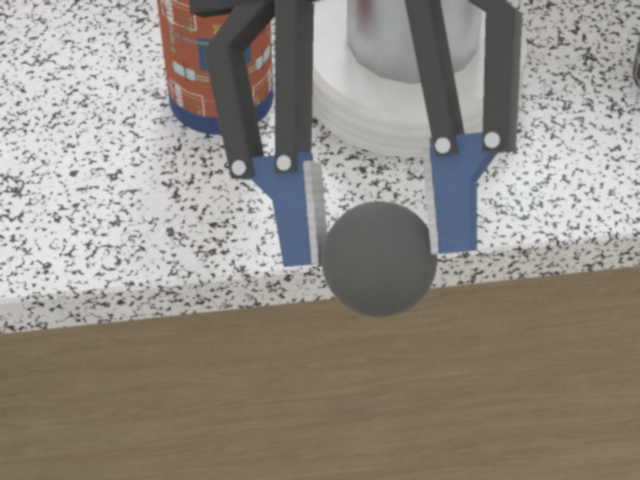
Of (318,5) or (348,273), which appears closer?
(348,273)

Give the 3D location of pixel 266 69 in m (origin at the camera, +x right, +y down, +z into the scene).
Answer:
(-0.030, -0.096, 0.852)

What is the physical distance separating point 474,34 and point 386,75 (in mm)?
54

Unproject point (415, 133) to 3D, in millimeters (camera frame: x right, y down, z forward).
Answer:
(53, -59, 836)

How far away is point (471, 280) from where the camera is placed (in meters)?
0.832

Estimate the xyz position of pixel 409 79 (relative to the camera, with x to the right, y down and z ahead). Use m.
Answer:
(0.050, -0.089, 0.841)

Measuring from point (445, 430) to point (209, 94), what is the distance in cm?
102.5

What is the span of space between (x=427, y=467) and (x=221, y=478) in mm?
241

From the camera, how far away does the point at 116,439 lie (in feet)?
5.883

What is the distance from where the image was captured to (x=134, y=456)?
5.834 feet

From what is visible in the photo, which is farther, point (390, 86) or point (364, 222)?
point (390, 86)

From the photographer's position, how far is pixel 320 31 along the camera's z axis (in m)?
0.871

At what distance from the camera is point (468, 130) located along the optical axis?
84.4cm

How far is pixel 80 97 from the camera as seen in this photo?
88.8cm

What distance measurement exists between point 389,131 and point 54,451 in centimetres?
105.6

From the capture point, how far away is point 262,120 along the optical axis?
2.872 ft

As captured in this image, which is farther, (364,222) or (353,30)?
(353,30)

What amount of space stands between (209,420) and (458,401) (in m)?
0.301

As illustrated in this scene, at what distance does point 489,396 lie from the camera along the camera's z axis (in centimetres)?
182.8

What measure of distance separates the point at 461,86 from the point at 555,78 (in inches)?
3.19

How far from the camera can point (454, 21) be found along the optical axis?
81.6 centimetres
